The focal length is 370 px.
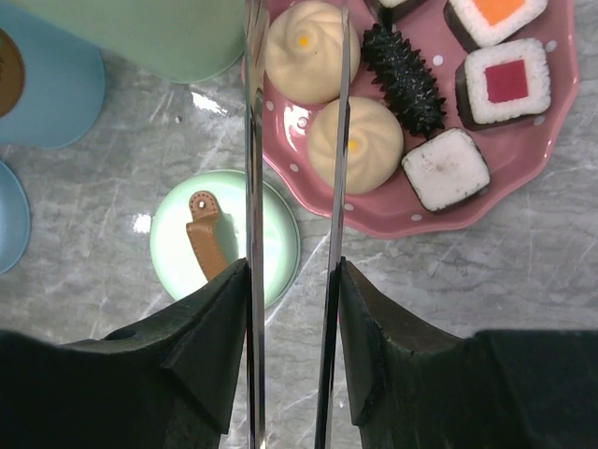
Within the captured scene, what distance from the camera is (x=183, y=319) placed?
0.282ft

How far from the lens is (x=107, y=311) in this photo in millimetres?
303

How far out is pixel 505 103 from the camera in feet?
0.67

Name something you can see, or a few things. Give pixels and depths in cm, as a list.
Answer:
- bun (301, 51): 20.7 cm

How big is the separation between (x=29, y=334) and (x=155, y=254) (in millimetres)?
165

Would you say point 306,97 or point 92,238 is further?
point 92,238

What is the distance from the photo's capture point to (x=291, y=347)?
278 mm

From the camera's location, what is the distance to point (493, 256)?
0.805 feet

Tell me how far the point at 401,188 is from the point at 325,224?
0.190 ft

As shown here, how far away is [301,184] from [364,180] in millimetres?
44

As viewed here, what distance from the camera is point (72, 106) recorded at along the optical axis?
0.837 feet

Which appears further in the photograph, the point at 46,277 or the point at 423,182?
the point at 46,277

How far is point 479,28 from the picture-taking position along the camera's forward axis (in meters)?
0.20

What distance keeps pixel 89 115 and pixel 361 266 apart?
231 millimetres

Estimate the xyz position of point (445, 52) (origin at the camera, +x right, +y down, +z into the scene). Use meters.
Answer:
(0.087, -0.105, 0.227)

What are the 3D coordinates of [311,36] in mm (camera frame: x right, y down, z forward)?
(3, -104, 204)

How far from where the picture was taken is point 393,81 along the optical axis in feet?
0.70

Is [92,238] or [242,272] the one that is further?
[92,238]
